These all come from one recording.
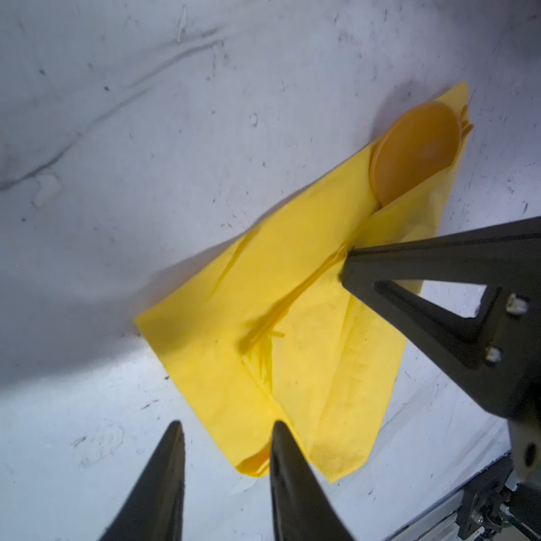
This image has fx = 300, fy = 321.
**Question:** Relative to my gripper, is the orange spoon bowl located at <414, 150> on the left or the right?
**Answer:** Right.

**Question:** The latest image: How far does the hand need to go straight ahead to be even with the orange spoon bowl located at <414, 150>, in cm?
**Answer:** 8.8 cm.

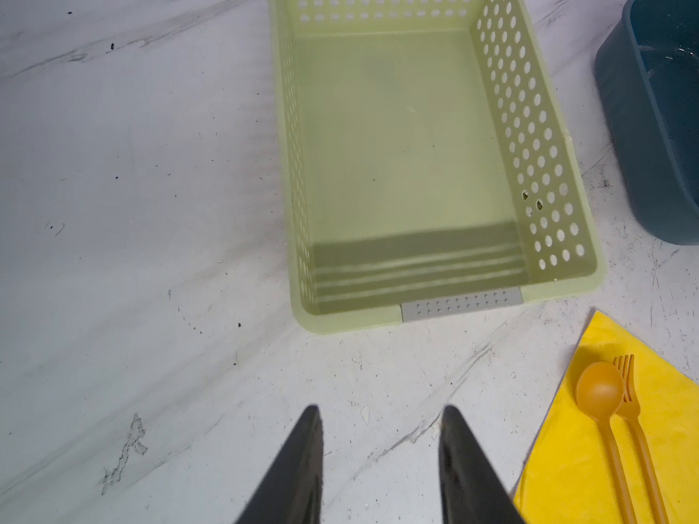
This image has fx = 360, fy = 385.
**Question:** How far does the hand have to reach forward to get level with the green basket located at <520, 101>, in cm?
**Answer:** 26.5 cm.

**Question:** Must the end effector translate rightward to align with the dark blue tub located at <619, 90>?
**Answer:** Yes.

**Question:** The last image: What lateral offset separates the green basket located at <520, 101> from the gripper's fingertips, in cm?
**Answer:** 12.3 cm right.

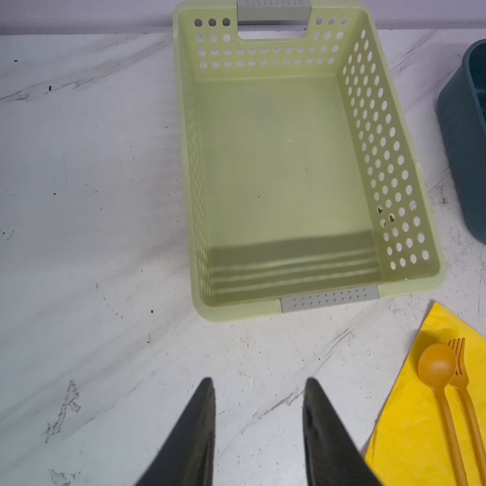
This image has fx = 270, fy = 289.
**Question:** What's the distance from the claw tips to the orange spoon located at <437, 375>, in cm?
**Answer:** 26.5 cm.

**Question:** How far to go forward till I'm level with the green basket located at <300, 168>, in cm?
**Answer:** 26.6 cm.

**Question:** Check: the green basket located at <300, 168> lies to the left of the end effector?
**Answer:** No.

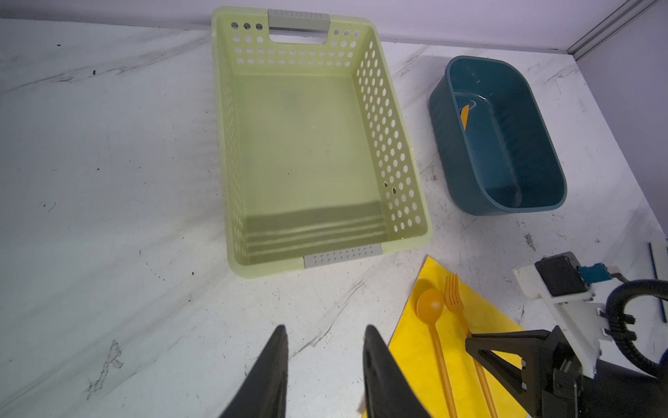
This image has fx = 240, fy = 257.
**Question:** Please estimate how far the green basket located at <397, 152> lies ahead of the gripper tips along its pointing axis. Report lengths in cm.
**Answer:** 23.2 cm.

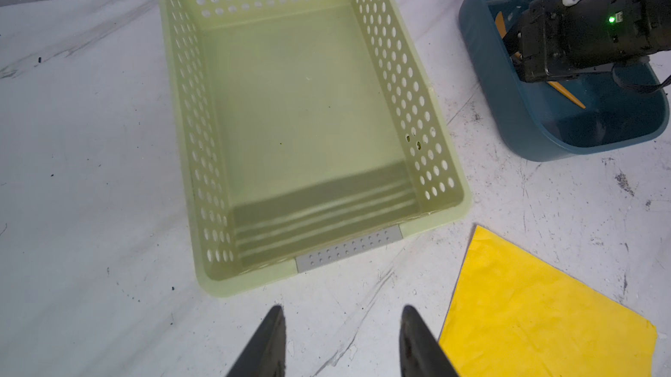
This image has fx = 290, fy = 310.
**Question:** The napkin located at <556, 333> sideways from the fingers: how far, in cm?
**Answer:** 20.6 cm right.

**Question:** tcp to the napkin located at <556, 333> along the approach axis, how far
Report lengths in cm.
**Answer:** 11.4 cm.

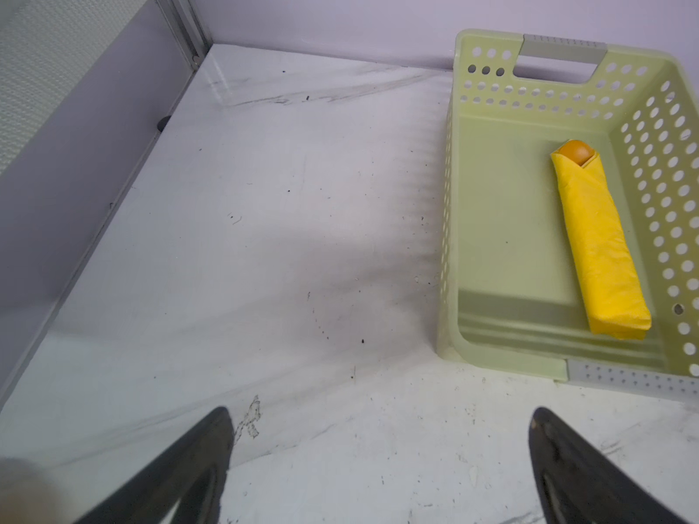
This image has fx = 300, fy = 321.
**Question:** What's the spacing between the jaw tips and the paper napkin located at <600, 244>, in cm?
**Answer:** 26.1 cm.

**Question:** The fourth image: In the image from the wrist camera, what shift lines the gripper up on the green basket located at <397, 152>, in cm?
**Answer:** 9.2 cm right, 1.1 cm up.

